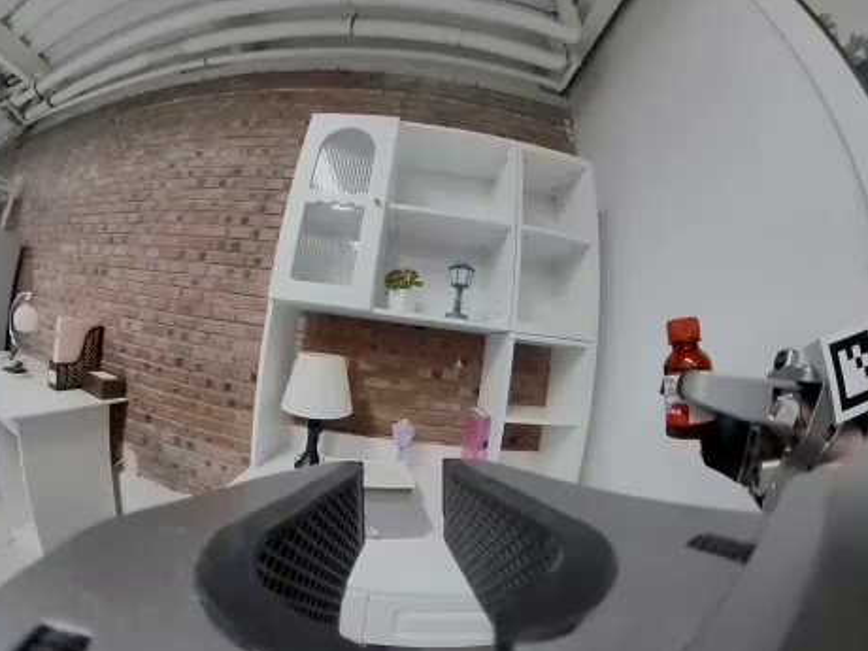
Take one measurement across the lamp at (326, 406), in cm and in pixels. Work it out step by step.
True size ≈ 18.3 cm
Edge pixels: (288, 412), (352, 403)
Size in the image = √((352 - 288)² + (412 - 403)²) = 65 px
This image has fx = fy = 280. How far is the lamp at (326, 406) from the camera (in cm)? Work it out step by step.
Depth = focal length × true size / size in the image = 280 × 18.3 / 65 = 78.8 cm
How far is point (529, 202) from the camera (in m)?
1.080
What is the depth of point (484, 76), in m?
1.254
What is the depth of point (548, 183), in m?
1.006
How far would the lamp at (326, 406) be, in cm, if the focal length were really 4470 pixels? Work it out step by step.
Depth = focal length × true size / size in the image = 4470 × 18.3 / 65 = 1258.5 cm
